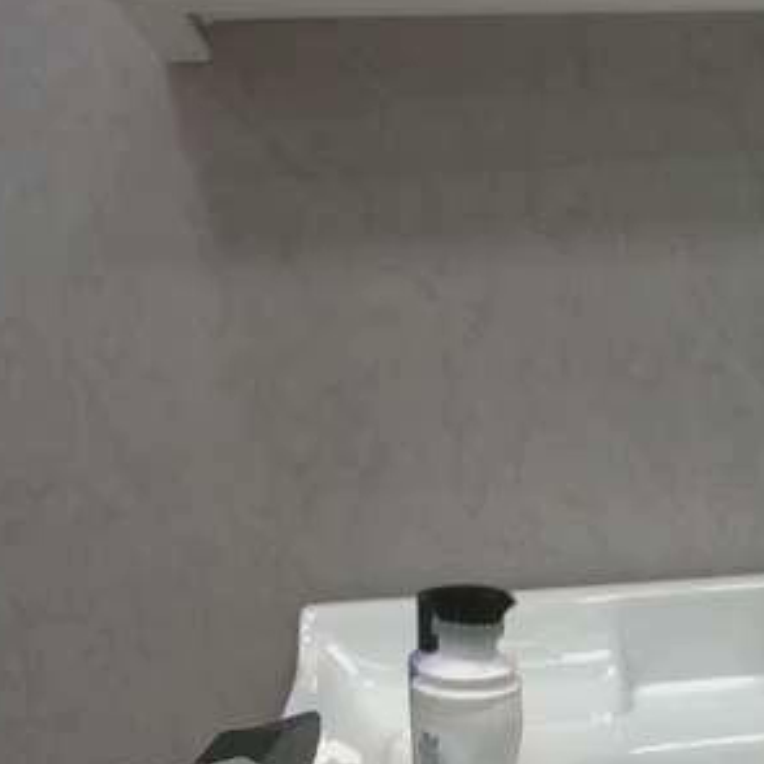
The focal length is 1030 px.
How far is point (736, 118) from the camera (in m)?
0.704
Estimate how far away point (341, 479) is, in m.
0.717
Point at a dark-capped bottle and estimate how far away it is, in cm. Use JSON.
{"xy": [461, 710], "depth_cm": 36.4}
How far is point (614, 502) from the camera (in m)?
0.733
